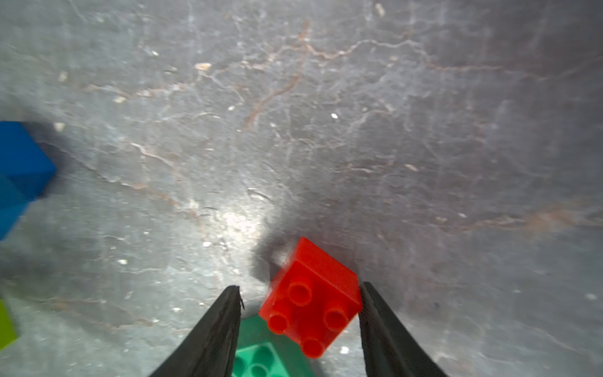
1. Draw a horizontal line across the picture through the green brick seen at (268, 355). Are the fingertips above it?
Yes.
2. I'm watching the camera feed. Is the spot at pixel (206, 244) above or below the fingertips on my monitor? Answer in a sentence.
The spot at pixel (206, 244) appears above the fingertips in the shot.
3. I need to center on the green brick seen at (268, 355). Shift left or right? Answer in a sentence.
The green brick seen at (268, 355) is positioned to the gripper's left.
